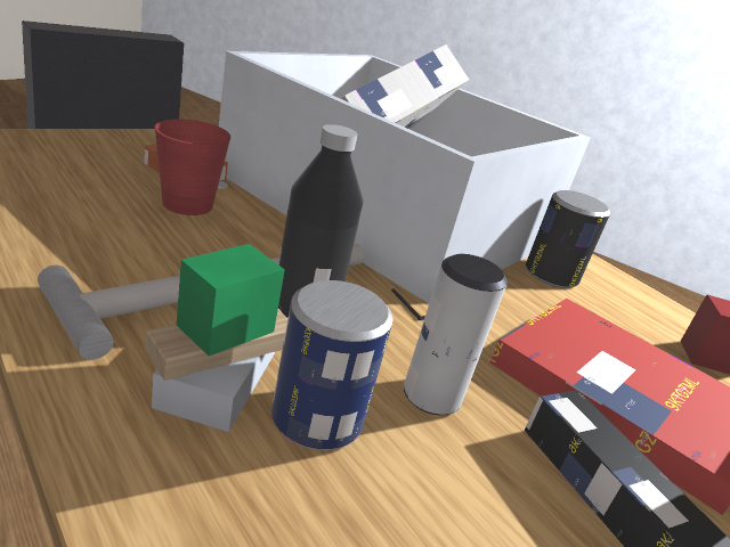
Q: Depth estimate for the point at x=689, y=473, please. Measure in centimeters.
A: I'd say 49.7cm.
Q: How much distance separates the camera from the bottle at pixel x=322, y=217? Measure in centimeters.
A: Around 51.6cm.
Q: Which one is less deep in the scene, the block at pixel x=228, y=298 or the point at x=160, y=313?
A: It's the block at pixel x=228, y=298.
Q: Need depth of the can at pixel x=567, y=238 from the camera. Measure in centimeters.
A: The camera is 75.2cm from the can at pixel x=567, y=238.
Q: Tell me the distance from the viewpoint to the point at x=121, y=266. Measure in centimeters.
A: Approximately 61.5cm.
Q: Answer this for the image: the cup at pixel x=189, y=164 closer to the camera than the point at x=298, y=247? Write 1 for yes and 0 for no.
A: 0
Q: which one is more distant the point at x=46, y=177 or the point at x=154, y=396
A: It would be the point at x=46, y=177.
